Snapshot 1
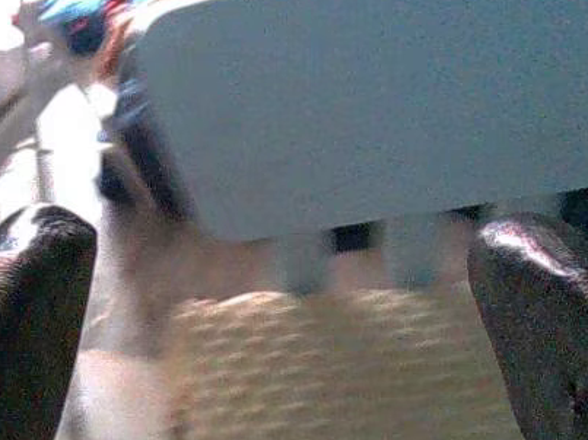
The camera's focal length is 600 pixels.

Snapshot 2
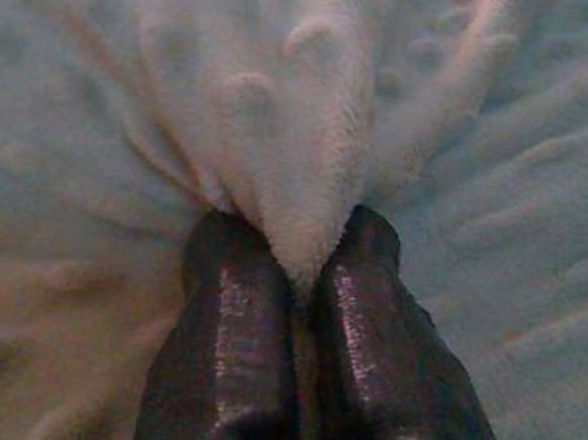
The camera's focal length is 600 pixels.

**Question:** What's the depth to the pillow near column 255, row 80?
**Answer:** It's roughly 4 in from the lens.

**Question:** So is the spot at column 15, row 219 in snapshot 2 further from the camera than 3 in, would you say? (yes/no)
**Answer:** Yes

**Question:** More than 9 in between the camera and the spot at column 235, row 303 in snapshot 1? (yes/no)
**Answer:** Yes

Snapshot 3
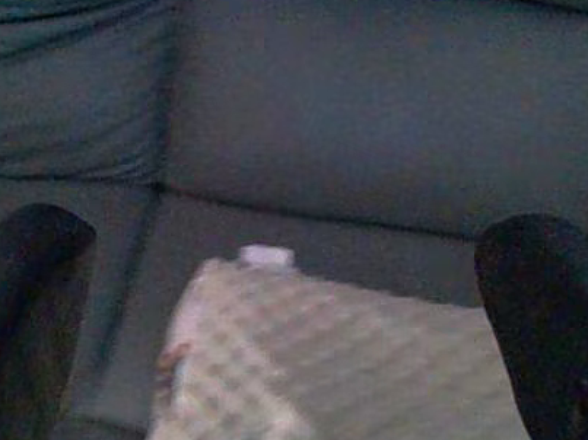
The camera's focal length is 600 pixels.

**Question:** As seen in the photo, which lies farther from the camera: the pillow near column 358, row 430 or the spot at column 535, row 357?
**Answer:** The pillow near column 358, row 430 is farther.

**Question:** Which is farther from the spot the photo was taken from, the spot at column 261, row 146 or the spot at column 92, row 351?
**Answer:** It would be the spot at column 261, row 146.

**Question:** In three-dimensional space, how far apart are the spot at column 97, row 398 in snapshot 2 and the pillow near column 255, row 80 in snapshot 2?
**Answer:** 2 in

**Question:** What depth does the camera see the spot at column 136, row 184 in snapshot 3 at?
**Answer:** That's 24 in.

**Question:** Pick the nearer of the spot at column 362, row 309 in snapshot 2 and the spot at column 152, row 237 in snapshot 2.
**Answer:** Looks like the spot at column 362, row 309 in snapshot 2.

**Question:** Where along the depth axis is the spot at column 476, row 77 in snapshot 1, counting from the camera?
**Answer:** 15 in, roughly.

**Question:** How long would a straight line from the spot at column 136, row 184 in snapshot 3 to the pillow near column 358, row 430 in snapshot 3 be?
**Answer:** Just about 15 in.

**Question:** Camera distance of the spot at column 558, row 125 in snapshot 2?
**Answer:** Maybe 5 in.

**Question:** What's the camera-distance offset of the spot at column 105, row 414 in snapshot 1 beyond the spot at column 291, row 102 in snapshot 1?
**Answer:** My estimate is 17 in.

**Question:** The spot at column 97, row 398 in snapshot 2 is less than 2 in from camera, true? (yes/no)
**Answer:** No

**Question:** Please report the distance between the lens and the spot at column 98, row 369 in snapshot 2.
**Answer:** Estimated at 3 in.

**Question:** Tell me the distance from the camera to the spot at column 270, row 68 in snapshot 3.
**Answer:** I'd estimate 23 in.

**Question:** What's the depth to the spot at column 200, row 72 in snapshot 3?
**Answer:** About 23 in.

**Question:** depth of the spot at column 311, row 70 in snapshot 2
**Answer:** Roughly 4 in from the viewpoint.

